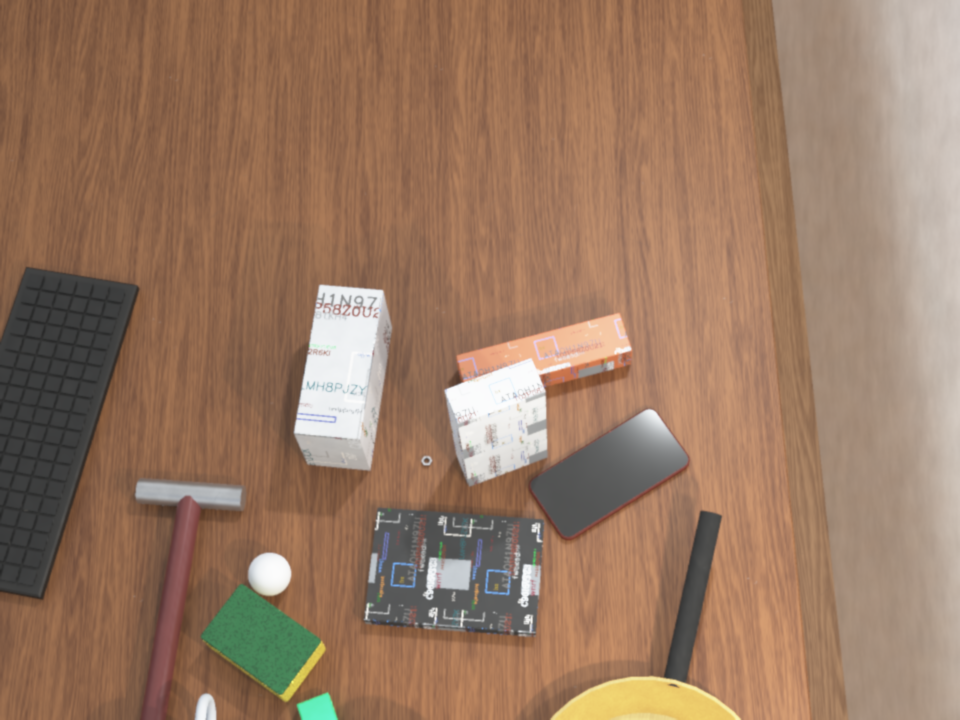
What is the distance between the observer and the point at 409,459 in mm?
1684

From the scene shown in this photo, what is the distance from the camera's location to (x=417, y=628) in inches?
63.51

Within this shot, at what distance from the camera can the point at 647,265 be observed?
1.759 m

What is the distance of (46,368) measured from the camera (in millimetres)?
1727

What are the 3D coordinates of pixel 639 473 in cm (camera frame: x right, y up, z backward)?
(16.5, -11.7, -165.7)

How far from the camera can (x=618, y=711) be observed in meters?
1.561

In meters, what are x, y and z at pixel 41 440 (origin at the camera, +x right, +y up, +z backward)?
(-0.463, -0.085, -1.695)

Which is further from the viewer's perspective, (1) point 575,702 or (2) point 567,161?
(2) point 567,161

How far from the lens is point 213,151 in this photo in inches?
72.57

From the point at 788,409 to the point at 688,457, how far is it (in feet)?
3.078

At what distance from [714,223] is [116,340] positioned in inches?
26.28

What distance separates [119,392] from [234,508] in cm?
19.5

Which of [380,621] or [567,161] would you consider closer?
[380,621]

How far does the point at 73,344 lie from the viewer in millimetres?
1739

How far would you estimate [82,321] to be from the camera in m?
1.751

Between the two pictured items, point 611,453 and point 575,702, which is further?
point 611,453

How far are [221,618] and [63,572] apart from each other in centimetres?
19.0

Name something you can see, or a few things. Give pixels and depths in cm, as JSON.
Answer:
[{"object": "box", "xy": [557, 352], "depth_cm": 168.2}, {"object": "hammer", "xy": [177, 573], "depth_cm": 162.2}]
